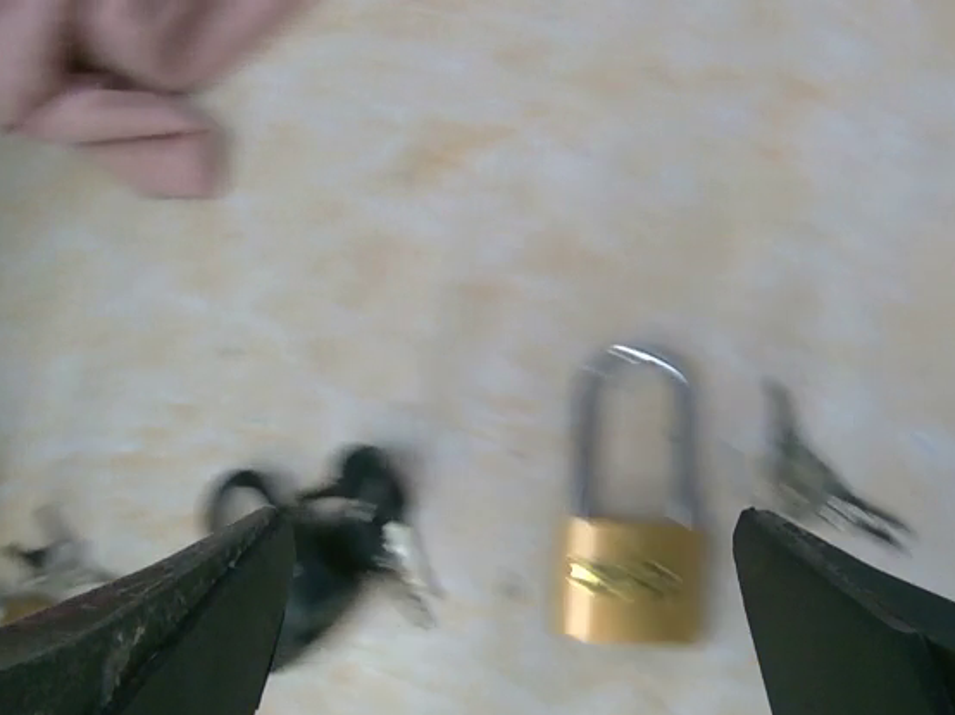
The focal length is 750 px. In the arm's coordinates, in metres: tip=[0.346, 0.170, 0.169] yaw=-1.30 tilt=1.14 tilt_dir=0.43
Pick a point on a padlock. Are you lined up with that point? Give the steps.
Padlock: pixel (631, 560)
Going straight down, the gripper lands at: (647, 560)
Gap right in the image ≈ -0.006 m
Gap up in the image ≈ 0.000 m
Image right, in the arm's axes = (cos(yaw), sin(yaw)) = (cos(-1.30), sin(-1.30)) = (0.267, -0.964)
Image up, in the arm's axes = (-sin(yaw), cos(yaw)) = (0.964, 0.267)
Move = gap right · image right + gap up · image up = -0.006 · (0.267, -0.964) + 0.000 · (0.964, 0.267) = (-0.002, 0.006) m
New position = tip + move = (0.346, 0.170) + (-0.002, 0.006) = (0.344, 0.176) m
Distance to move = √((-0.002)² + 0.006²) = 0.006 m
Lined up (within 0.02 m)? 0.006 < 0.02, so yes
